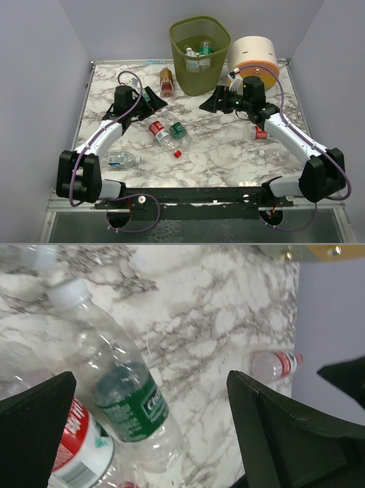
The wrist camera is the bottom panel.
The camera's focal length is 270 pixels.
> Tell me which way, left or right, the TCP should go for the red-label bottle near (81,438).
left
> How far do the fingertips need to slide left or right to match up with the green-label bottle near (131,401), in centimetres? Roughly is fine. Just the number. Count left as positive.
+2
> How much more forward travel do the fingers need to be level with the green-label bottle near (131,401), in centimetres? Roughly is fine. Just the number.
4
